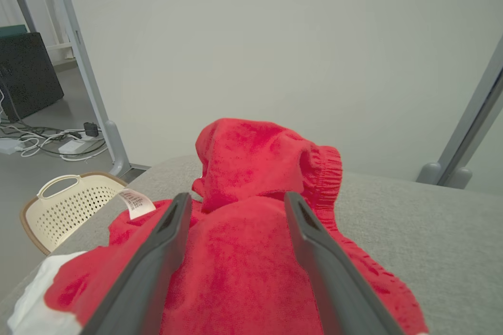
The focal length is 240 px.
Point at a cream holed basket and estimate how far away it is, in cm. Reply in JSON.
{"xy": [76, 204], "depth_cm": 69.9}
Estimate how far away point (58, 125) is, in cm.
138.1
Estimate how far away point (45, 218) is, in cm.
62.1
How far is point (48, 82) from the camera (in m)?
1.56
